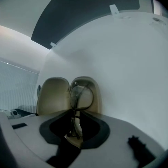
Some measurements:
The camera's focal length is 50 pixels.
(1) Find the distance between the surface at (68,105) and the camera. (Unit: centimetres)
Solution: 12.2 centimetres
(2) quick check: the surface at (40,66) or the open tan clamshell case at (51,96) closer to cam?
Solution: The open tan clamshell case at (51,96)
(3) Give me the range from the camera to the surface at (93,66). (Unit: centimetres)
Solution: 13.7 centimetres
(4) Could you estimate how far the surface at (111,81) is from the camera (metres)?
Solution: 0.106 metres
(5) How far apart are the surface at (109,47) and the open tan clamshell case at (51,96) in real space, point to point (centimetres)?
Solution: 20.5 centimetres
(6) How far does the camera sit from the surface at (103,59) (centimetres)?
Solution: 12.6 centimetres
